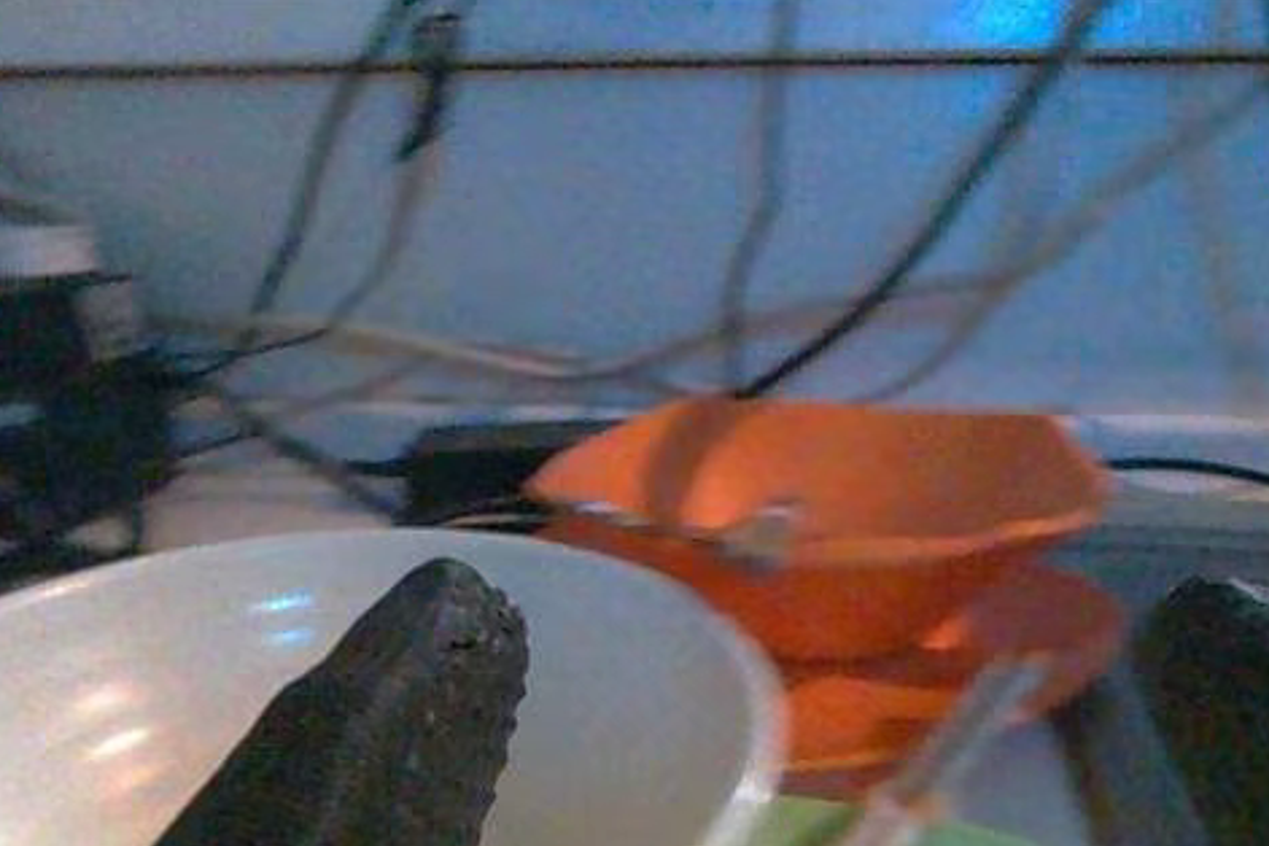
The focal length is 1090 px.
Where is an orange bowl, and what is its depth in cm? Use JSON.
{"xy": [685, 462], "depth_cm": 42.9}
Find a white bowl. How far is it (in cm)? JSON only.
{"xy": [49, 720], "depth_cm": 20.3}
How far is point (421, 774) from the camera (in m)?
0.077
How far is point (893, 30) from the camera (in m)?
0.455
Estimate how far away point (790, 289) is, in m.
0.500
